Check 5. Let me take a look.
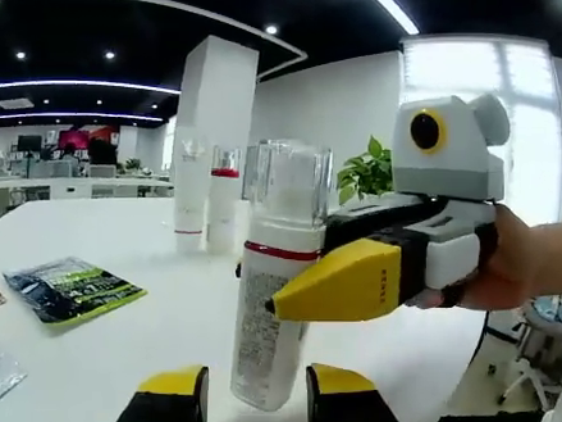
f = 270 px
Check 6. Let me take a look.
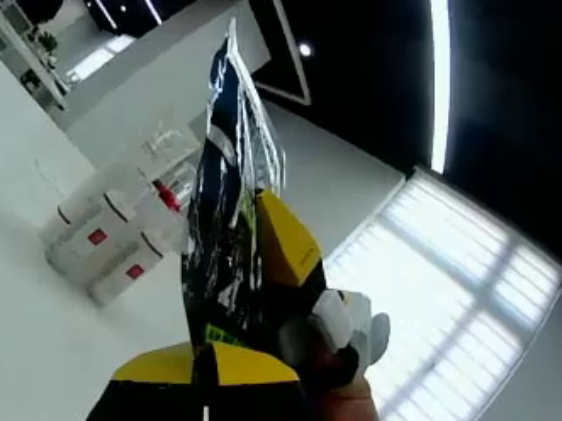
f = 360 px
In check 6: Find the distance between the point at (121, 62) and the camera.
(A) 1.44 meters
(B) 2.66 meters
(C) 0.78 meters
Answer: (B) 2.66 meters
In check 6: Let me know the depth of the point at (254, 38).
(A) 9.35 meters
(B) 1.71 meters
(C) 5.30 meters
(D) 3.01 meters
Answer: (D) 3.01 meters
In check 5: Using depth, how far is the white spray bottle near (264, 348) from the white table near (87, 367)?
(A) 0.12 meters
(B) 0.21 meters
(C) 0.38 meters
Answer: (A) 0.12 meters
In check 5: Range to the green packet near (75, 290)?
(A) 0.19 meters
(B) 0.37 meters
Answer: (A) 0.19 meters
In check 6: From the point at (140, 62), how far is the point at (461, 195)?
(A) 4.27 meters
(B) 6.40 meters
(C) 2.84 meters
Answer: (C) 2.84 meters
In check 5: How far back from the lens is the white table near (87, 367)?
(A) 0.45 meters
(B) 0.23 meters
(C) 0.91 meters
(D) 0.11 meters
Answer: (D) 0.11 meters
